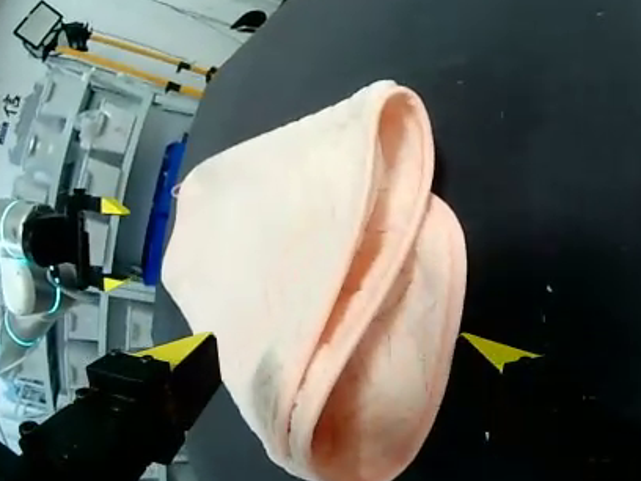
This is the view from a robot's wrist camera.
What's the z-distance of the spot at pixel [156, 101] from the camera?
about 67.2 in
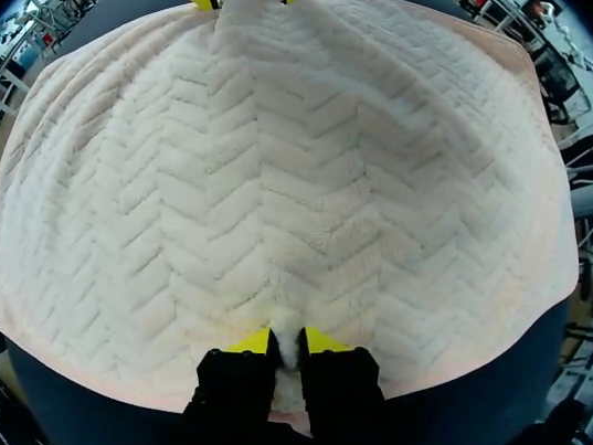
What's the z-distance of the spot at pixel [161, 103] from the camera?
about 4.3 in
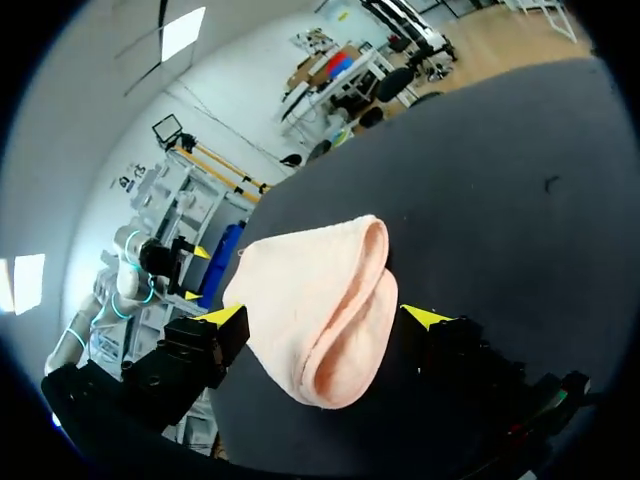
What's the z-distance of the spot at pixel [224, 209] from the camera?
about 79.8 in
